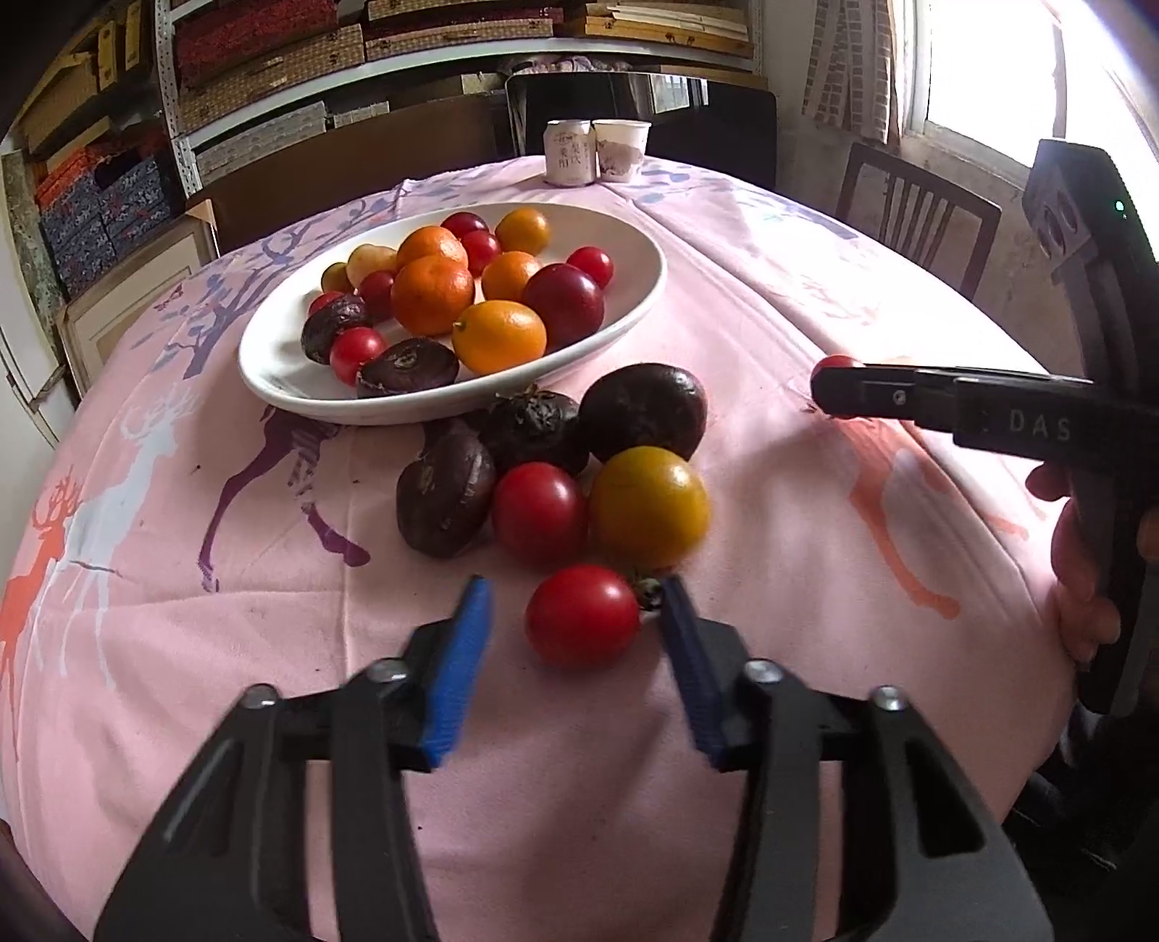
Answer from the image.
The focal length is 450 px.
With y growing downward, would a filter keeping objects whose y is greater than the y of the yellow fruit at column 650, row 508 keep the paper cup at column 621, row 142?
no
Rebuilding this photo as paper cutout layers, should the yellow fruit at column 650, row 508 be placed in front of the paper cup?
yes
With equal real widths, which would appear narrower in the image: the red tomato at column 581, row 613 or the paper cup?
the paper cup
